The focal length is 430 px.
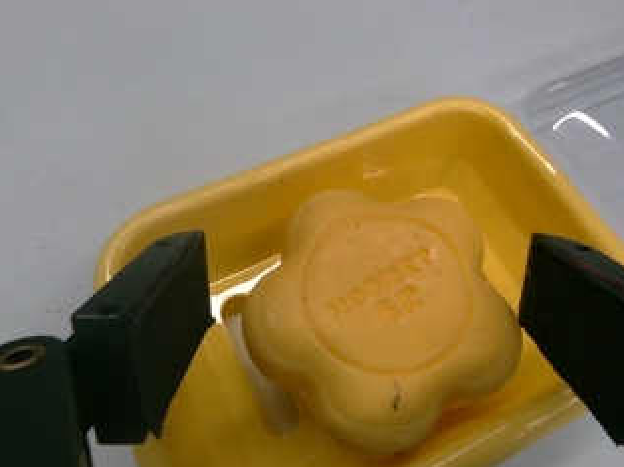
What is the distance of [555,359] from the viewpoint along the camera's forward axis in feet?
0.271

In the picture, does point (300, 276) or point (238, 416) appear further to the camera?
point (238, 416)

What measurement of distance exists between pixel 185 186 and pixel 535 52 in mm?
165

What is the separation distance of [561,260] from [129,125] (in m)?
0.163

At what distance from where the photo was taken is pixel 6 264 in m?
0.151

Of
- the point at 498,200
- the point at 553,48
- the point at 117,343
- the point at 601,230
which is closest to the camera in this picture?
the point at 117,343

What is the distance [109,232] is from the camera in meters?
0.155

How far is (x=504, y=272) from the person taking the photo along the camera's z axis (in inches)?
5.35

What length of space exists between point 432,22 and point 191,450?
7.91 inches

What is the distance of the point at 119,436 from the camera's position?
6.8 centimetres

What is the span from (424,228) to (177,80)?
0.137 m

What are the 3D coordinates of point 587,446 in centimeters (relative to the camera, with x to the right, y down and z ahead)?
(8.0, 6.2, 12.1)

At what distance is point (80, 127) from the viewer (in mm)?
177

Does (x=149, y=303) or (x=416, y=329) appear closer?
(x=149, y=303)

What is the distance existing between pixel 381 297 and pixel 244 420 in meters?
0.056

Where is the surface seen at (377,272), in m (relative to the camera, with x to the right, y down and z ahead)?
(0.015, 0.009, 0.097)

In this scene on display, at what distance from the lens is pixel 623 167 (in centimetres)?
16.3

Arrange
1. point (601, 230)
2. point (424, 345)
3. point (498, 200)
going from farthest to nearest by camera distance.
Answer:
point (498, 200), point (601, 230), point (424, 345)

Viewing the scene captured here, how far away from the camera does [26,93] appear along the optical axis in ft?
0.609

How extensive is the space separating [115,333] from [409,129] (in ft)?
0.330

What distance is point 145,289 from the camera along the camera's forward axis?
71mm

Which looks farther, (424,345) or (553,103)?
(553,103)

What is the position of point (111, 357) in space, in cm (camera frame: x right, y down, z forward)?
(-3.0, 1.8, 6.5)
